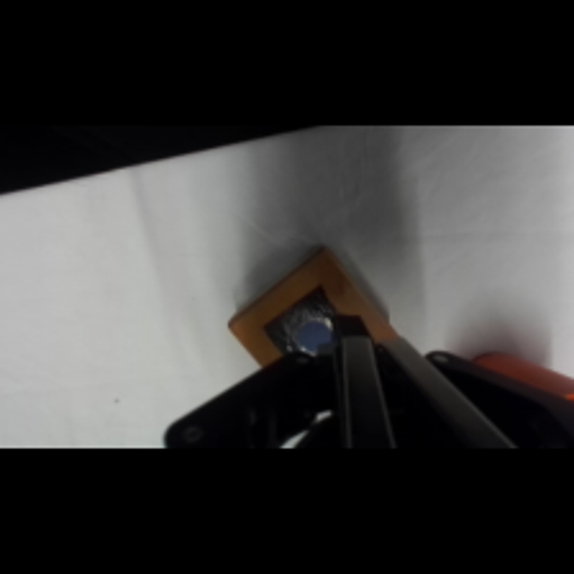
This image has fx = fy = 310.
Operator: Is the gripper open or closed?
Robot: The gripper looks closed, or nearly so.
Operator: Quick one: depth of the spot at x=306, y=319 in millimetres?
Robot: 211 millimeters
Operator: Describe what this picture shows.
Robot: A black gripper reaches over a brown, wooden-looking square with a dark center and a round blue patch, on a white cloth-like surface with part of an orange-red object to the right.
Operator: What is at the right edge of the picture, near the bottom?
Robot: Part of an orange-red object
